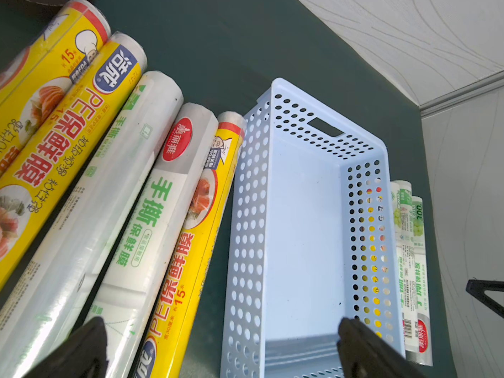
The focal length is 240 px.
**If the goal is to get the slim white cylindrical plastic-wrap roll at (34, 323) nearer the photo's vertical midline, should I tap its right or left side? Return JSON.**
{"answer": "left"}

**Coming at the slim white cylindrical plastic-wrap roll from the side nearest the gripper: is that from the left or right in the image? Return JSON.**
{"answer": "right"}

